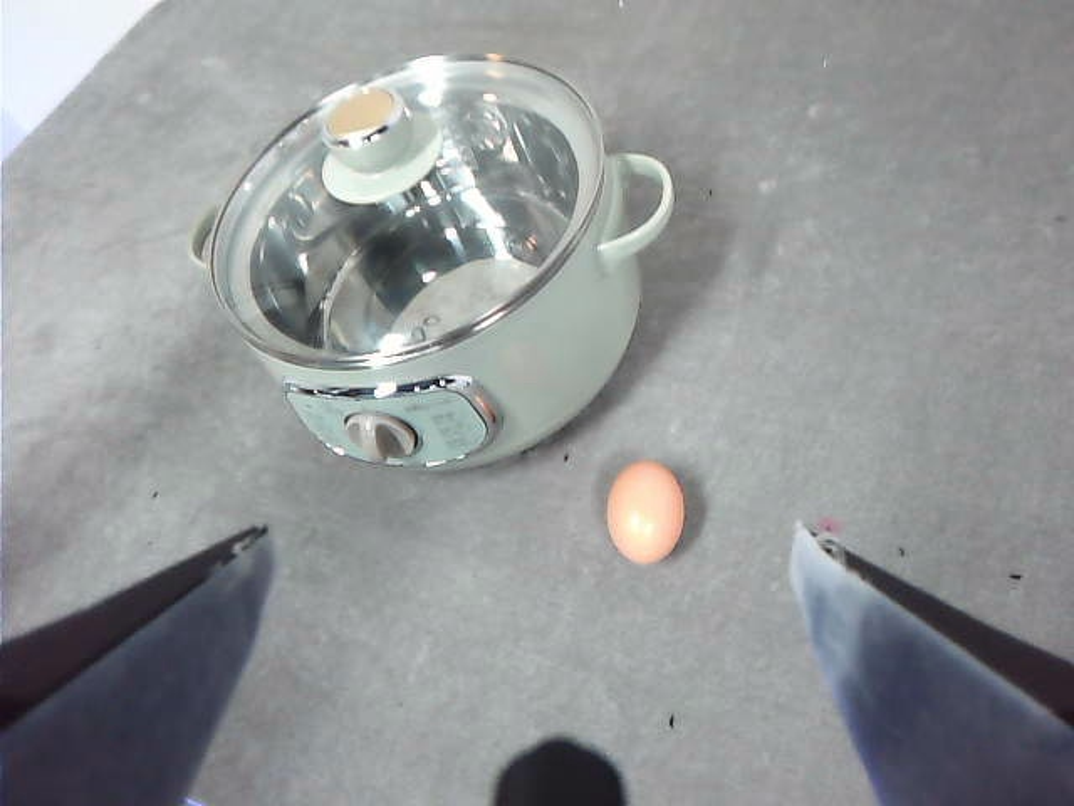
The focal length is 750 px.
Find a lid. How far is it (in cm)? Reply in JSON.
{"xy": [427, 197], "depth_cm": 51.8}
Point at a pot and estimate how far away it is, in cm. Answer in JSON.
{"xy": [420, 259], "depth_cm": 55.0}
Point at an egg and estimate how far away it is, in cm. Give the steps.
Position in the image: (646, 507)
Edge pixels: (645, 460), (645, 563)
Span in the image = 563 − 460 = 103 px
Actual span ≈ 5.7 cm
Distance = focal length × actual span ÷ span in the image = 750 × 5.7 ÷ 103 = 41.5 cm
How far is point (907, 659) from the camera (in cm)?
10.2
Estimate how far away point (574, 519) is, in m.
0.46
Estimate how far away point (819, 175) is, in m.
0.55
